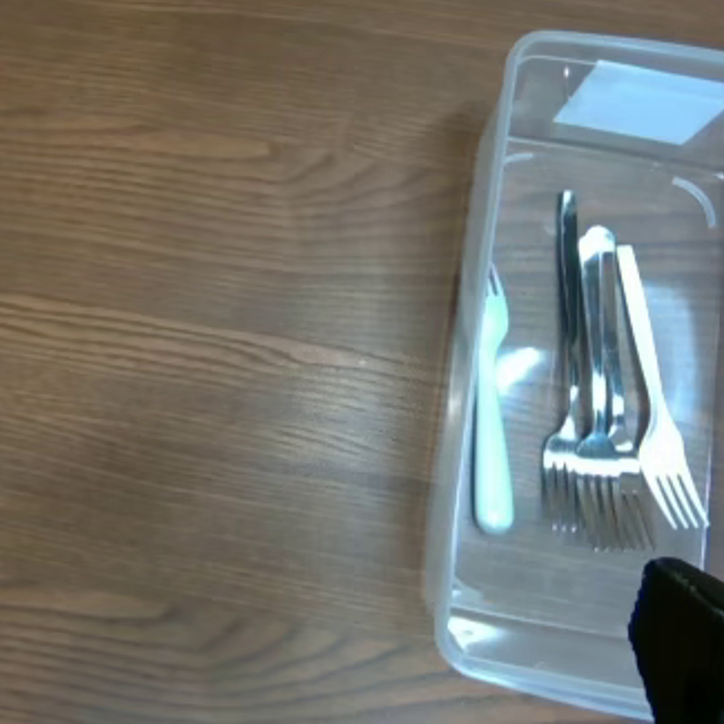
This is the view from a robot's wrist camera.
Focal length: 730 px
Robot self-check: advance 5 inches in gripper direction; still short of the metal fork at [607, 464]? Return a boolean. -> true
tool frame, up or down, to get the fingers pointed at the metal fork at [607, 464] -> down
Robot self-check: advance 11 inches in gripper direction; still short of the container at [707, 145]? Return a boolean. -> true
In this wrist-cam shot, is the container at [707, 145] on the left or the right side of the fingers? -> right
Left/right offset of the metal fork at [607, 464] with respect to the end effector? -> 184 millimeters right
